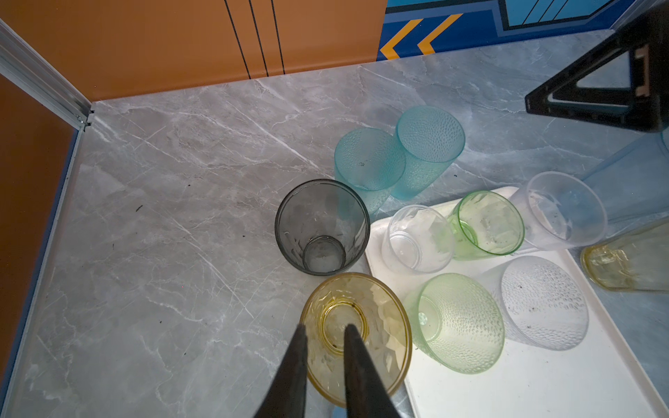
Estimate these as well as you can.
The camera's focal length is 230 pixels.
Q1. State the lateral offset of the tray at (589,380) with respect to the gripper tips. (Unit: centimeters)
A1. 31.0 centimetres to the right.

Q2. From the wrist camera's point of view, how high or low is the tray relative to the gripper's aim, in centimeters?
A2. 20.8 centimetres down.

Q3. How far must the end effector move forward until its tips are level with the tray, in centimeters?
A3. ~9.4 centimetres.

